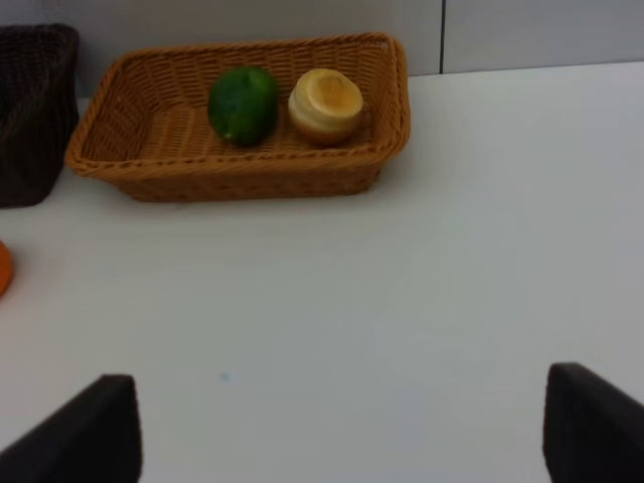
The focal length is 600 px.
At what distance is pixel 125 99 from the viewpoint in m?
0.610

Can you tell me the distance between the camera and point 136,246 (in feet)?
1.757

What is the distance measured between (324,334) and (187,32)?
371 mm

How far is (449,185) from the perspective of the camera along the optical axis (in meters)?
0.545

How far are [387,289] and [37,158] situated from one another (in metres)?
0.339

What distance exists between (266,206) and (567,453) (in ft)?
1.507

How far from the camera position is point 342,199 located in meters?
0.548

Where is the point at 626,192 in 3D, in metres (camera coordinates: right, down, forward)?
(0.257, -0.045, 0.514)

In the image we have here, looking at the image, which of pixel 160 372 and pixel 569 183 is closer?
pixel 160 372

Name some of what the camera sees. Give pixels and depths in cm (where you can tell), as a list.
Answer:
- tan basket [240, 172]: 49.2 cm
- orange [3, 270]

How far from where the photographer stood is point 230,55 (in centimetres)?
61.9

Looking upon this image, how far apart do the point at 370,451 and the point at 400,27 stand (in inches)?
16.93

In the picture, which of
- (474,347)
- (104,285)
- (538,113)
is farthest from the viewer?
(538,113)

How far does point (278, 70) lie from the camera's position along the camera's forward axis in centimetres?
62.8

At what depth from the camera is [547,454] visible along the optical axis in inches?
4.64

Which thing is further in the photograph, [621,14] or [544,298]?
[621,14]

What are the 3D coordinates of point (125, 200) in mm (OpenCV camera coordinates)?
(-186, -43, 580)

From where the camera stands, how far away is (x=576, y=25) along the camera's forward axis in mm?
615
